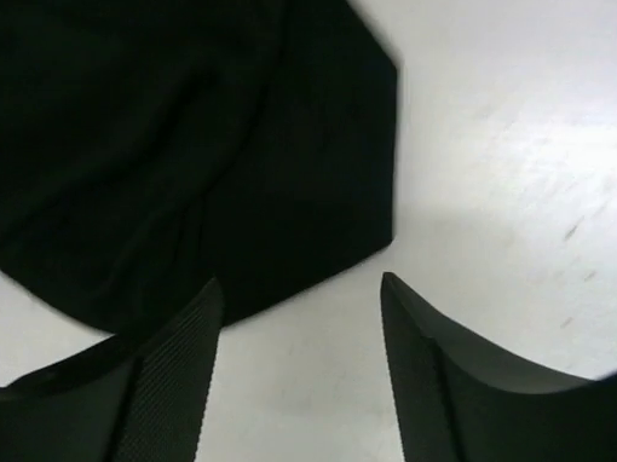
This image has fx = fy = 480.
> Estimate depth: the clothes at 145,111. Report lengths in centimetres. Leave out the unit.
27
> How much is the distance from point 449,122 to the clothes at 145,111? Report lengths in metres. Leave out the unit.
0.17
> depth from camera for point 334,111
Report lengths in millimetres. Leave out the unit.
238
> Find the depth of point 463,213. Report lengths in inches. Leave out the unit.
9
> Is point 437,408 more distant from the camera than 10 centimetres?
no
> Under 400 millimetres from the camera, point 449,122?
yes
